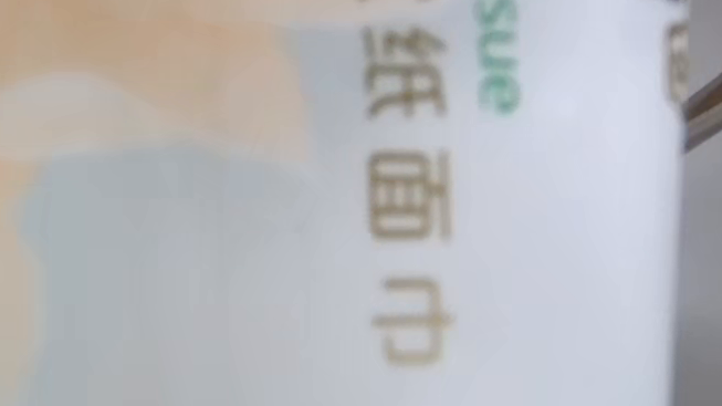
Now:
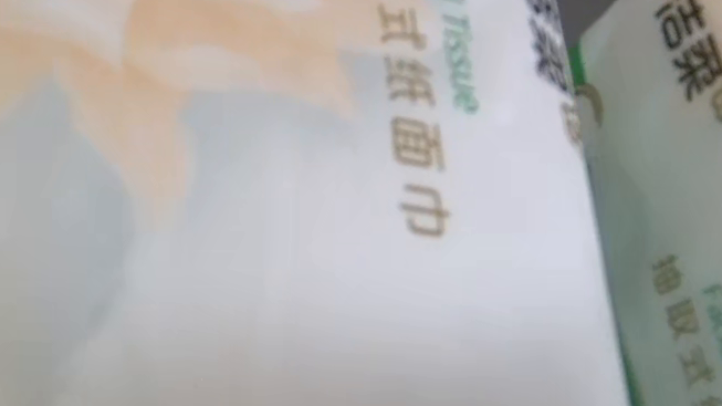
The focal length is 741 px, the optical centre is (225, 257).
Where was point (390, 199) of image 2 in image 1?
moved
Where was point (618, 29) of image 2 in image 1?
out of view
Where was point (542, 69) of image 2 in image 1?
moved
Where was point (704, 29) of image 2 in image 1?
out of view
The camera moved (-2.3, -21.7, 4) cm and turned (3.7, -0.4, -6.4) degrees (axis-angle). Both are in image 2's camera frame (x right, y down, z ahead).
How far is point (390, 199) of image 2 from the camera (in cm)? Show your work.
Match in image 1: it moved, so can't triangulate
Depth by eye ≈ 8.3 cm
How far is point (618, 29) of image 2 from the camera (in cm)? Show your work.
Match in image 1: out of view, so can't triangulate
Depth by eye ≈ 13.7 cm
